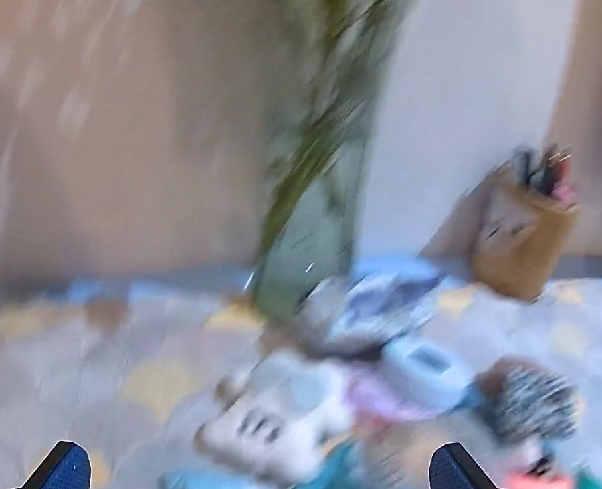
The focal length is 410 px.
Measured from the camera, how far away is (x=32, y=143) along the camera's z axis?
273mm

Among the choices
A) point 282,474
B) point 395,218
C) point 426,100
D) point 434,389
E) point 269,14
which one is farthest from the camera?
point 395,218

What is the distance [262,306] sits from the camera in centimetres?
33.1

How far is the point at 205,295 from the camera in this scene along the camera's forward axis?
350 millimetres

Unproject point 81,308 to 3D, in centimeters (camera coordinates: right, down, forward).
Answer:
(-19.1, 5.0, 31.7)

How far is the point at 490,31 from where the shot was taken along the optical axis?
12.33 inches

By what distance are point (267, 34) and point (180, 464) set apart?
1.000ft

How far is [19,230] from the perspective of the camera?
307mm

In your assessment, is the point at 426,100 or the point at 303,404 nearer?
the point at 303,404

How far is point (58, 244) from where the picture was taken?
327mm

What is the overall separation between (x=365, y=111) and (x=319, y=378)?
0.604 ft

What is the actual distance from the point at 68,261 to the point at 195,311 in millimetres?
137

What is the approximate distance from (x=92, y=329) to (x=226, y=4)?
275mm

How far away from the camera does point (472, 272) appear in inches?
16.72

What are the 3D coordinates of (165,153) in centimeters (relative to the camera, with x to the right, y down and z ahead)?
(-10.8, -7.7, 31.6)

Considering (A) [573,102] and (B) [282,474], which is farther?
(A) [573,102]

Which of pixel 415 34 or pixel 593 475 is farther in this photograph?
pixel 415 34

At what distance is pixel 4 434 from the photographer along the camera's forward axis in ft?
0.65

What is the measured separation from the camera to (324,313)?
253 mm

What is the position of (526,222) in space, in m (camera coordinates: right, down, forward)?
(0.216, -0.030, 0.351)

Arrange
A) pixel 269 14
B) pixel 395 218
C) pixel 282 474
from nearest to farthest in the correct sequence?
pixel 282 474, pixel 269 14, pixel 395 218

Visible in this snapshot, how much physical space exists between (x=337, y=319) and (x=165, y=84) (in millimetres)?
214

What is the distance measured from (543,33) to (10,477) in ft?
1.90
